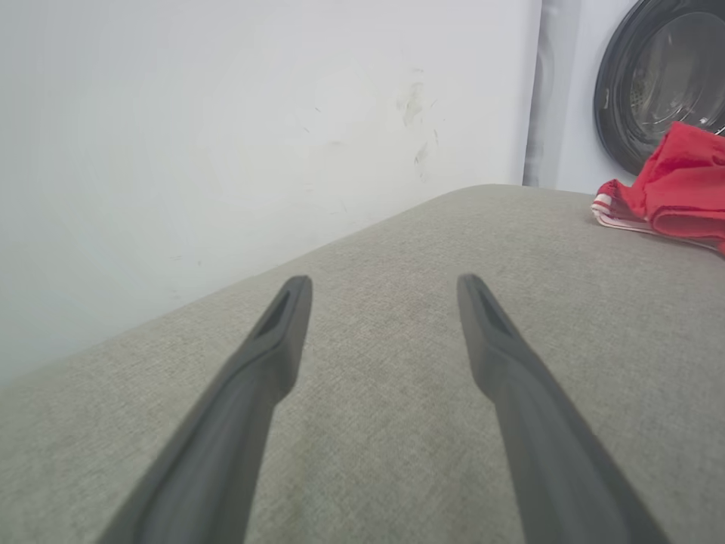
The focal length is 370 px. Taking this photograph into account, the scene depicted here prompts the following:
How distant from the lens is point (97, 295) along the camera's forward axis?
0.400 meters

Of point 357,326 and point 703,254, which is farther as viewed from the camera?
point 703,254

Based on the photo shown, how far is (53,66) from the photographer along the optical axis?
1.071ft

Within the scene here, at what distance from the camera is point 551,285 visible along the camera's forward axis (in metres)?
0.247

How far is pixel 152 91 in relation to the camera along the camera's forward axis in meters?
0.384

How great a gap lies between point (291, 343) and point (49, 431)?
0.585 ft

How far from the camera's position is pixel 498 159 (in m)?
0.932

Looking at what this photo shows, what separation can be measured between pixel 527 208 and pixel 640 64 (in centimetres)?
78.5

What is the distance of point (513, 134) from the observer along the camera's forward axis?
970 mm

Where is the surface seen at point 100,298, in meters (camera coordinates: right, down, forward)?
(-0.269, 0.026, 0.402)

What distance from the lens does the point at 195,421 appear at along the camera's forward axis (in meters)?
0.066

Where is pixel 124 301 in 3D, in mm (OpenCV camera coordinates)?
(-255, 31, 419)

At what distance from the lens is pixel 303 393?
0.185 m

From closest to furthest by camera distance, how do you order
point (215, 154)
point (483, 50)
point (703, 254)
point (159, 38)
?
point (703, 254)
point (159, 38)
point (215, 154)
point (483, 50)

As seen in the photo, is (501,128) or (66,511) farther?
(501,128)

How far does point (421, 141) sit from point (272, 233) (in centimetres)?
35.2

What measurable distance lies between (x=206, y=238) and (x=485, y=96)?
26.92 inches

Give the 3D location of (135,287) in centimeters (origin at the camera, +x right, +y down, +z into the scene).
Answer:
(-24.6, 1.6, 42.4)

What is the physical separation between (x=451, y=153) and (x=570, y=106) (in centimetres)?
46.0

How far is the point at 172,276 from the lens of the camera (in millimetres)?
447

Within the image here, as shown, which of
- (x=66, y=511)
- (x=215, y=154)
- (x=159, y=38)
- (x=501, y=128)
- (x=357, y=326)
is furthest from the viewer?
(x=501, y=128)

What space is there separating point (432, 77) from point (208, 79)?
0.422 meters

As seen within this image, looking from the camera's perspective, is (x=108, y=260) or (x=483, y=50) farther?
(x=483, y=50)
